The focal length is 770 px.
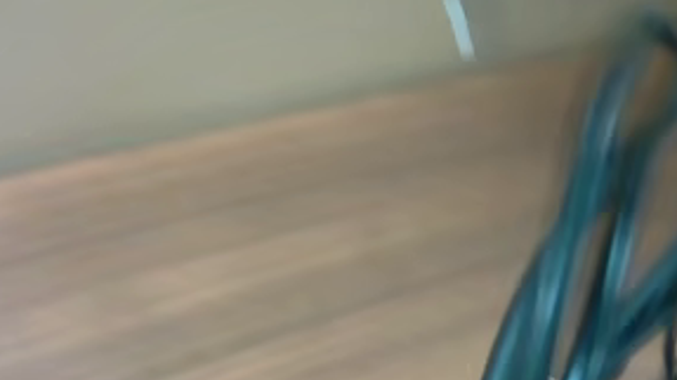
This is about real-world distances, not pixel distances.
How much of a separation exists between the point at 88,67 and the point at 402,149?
27.1 cm

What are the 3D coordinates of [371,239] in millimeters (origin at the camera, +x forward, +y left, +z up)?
(657, -30, -42)

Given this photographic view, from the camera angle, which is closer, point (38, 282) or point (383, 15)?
point (38, 282)

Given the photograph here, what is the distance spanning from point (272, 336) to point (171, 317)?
0.251 ft

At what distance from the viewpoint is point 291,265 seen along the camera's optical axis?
0.635 meters

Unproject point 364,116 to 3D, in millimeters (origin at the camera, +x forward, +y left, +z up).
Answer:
(764, -29, 70)

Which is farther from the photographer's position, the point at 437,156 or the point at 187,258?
the point at 437,156

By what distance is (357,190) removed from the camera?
0.697 meters

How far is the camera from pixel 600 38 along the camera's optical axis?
2.885 ft

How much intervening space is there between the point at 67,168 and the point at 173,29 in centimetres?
15.1

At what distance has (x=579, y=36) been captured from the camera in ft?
2.820

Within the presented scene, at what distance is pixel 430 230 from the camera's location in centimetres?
66.5

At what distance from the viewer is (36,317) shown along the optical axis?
598 mm

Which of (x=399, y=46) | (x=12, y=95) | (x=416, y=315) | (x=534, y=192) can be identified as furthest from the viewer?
(x=399, y=46)

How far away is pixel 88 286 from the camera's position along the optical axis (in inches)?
24.28

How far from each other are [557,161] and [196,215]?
0.338 m

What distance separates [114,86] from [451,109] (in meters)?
0.309

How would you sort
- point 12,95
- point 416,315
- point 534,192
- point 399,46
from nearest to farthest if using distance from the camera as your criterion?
point 416,315
point 12,95
point 534,192
point 399,46

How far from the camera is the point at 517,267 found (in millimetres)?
638

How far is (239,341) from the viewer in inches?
22.98

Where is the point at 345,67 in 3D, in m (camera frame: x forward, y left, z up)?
(0.763, -0.011, 0.117)

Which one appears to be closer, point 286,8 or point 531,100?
point 286,8

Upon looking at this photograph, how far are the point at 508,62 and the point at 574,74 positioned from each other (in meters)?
0.075
